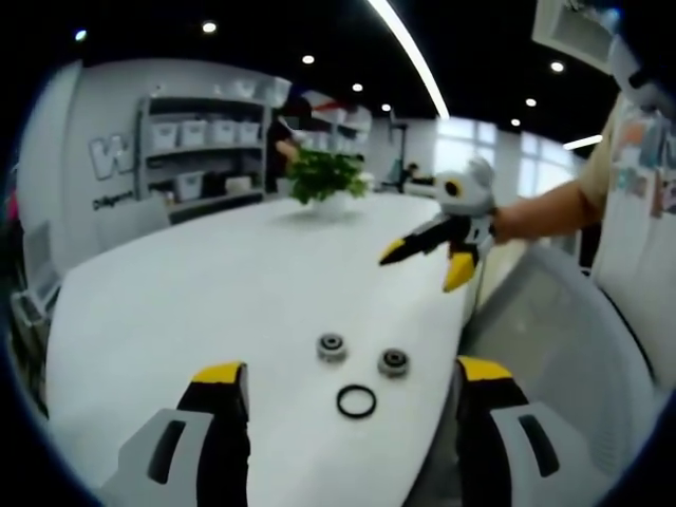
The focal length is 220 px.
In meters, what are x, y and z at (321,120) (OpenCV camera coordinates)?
(-0.378, -2.107, 2.942)

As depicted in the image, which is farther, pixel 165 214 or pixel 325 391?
pixel 165 214

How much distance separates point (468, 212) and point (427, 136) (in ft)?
16.527

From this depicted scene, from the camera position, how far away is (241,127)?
1.817m

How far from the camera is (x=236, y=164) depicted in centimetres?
242.2

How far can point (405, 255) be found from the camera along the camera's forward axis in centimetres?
31.1

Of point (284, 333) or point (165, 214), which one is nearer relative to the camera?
point (284, 333)

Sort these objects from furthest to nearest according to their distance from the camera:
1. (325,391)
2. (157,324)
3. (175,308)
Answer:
(175,308), (157,324), (325,391)

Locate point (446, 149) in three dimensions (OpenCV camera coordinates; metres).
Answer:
(2.162, -2.382, 4.107)

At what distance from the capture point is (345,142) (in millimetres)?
3736

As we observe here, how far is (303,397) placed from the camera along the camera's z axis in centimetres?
22.0

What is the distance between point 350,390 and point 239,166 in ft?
9.688

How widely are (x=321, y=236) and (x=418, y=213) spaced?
2.223 feet

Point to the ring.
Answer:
(356,401)

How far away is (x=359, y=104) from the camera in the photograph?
3.834m

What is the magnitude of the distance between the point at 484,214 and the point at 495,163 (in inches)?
193.88

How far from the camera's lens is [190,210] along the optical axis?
6.769 ft

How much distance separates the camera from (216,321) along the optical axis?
32.1cm
